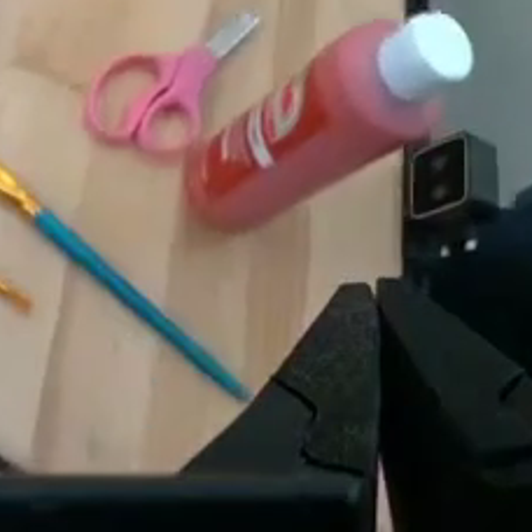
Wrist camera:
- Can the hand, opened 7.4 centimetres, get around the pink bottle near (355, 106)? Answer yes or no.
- yes
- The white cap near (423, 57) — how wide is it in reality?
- approximately 3.4 centimetres
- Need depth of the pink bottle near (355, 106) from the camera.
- approximately 27.5 centimetres
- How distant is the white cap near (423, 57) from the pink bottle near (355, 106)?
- approximately 3.1 centimetres
